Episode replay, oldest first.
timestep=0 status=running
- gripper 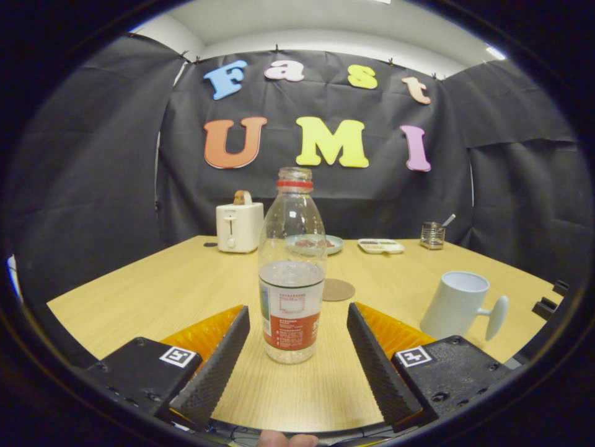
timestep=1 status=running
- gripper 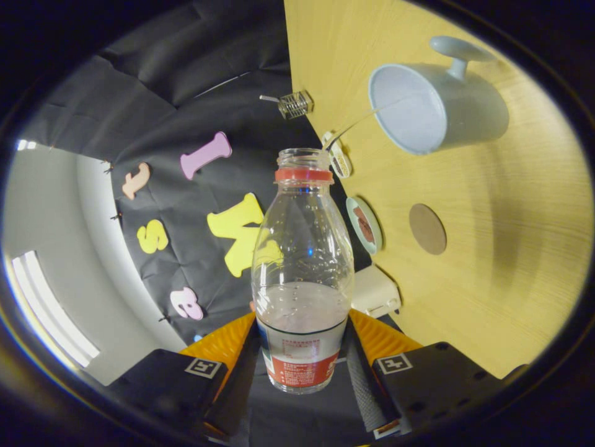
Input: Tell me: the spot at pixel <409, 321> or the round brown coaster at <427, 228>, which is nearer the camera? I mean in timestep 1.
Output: the round brown coaster at <427, 228>
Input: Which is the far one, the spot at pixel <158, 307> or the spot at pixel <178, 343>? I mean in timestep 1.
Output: the spot at pixel <178, 343>
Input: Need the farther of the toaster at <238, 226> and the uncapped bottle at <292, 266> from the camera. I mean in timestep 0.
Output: the toaster
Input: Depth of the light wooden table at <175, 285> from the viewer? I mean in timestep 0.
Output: 36.3 cm
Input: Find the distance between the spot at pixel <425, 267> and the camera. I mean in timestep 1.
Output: 35.8 cm
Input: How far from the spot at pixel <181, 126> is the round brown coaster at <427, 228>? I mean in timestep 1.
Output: 115.5 cm
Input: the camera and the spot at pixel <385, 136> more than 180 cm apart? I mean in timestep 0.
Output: no
